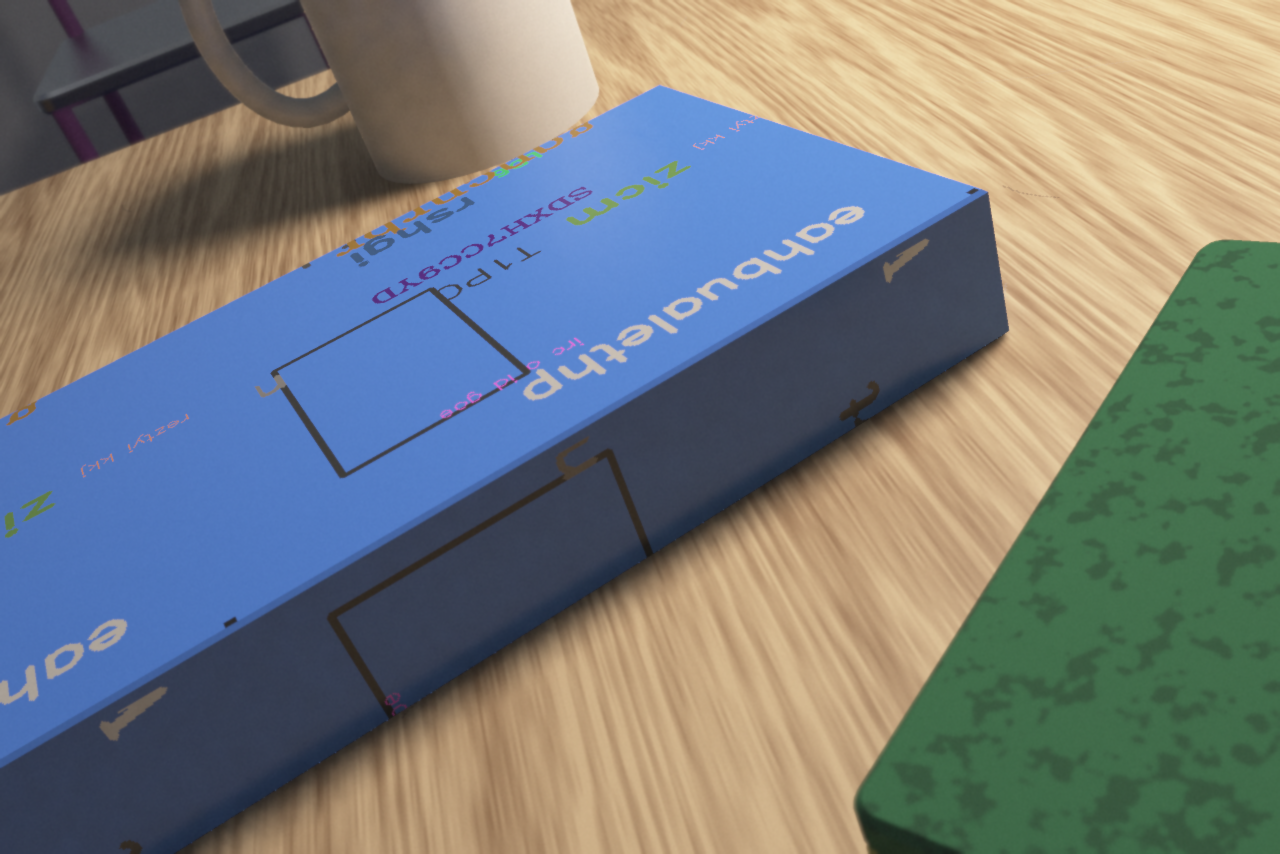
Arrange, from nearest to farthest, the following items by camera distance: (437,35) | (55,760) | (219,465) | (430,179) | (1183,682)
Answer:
(1183,682) < (55,760) < (219,465) < (437,35) < (430,179)

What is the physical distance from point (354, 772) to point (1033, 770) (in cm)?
11.7

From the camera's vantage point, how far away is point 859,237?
220mm

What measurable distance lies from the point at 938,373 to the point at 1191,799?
13.0 centimetres

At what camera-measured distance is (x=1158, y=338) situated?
166mm

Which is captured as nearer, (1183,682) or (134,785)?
(1183,682)

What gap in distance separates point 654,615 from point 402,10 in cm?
24.1

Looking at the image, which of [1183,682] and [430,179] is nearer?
[1183,682]

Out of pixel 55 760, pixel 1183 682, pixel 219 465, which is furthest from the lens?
pixel 219 465

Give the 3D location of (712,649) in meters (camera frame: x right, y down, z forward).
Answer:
(0.012, 0.036, 0.194)

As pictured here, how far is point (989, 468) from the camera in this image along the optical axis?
20.9cm

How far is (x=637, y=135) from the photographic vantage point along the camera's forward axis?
29.3 cm

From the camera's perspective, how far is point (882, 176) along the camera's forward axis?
0.237 metres

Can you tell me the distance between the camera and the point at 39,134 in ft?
9.351

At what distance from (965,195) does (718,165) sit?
2.46 inches

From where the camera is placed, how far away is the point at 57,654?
0.624 feet

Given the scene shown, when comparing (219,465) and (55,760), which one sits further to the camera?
(219,465)

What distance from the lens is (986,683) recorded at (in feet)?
0.422

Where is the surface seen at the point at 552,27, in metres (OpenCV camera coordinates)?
(-0.028, -0.130, 0.394)

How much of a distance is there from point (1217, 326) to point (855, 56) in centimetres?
24.0

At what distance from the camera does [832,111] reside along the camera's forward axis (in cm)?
35.2

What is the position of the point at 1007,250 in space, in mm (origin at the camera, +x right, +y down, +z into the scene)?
(80, -38, 263)

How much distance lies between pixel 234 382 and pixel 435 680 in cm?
8.5
